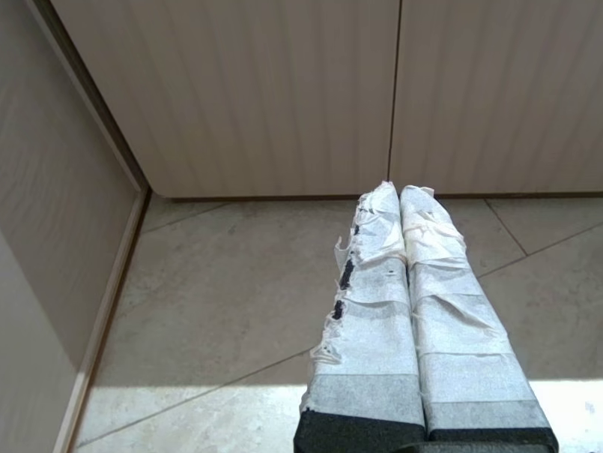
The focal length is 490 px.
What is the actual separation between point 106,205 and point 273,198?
29.8 centimetres

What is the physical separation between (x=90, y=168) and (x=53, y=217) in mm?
120

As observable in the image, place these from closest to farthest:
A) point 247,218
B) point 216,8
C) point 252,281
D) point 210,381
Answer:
point 216,8, point 210,381, point 252,281, point 247,218

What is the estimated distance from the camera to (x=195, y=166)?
0.865 metres

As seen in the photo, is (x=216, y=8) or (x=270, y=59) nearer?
(x=216, y=8)

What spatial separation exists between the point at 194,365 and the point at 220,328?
0.236 ft

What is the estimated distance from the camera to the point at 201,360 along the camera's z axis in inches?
31.48

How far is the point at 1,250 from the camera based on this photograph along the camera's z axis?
2.066 ft

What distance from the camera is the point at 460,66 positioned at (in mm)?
655

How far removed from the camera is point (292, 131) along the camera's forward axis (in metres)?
0.780

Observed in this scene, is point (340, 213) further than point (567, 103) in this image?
Yes

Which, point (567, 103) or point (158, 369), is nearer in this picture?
point (567, 103)

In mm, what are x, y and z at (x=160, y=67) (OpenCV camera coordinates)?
(-191, -220, 699)

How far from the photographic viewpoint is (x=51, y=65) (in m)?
0.722

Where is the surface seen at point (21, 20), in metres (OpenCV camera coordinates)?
(-0.353, -0.261, 0.663)

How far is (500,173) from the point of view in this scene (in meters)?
0.829

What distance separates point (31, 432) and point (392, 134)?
2.164ft

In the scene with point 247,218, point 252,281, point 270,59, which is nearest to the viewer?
point 270,59

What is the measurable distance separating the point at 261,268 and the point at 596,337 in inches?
22.97

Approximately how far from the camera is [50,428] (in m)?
0.713

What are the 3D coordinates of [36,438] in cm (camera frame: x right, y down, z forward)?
(-35.2, 28.4, 68.7)

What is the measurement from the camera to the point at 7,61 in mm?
641

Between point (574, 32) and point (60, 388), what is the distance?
86.8 centimetres
